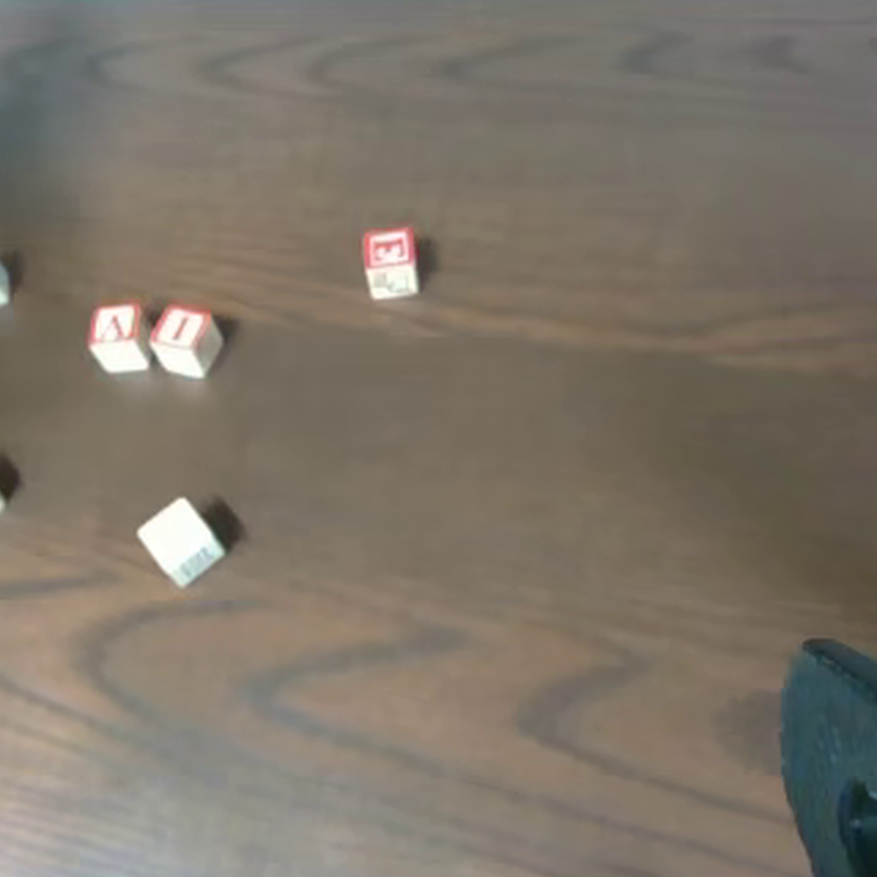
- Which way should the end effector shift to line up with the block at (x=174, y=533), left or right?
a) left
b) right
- a)
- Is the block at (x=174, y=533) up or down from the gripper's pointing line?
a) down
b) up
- a)
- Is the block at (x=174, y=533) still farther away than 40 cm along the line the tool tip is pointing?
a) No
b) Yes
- a)
